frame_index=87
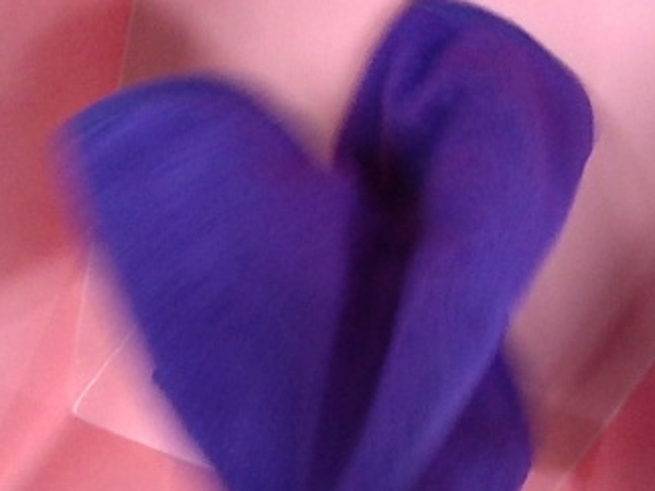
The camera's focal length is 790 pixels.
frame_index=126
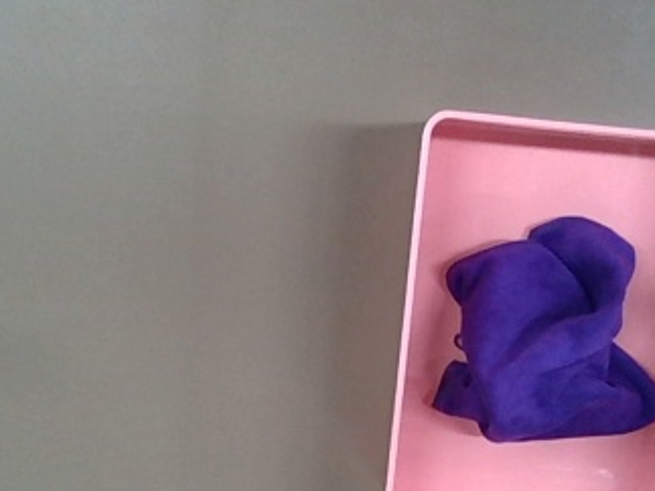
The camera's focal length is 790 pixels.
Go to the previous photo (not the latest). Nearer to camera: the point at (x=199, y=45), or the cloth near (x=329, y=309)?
the cloth near (x=329, y=309)
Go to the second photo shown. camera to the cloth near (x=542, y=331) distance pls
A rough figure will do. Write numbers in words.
fifty-four centimetres
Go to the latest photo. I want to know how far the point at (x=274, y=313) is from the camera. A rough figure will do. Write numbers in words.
fifty-nine centimetres
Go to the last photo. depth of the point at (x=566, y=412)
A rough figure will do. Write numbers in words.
fifty-five centimetres
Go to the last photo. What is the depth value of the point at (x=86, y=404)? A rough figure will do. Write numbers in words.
sixty-one centimetres
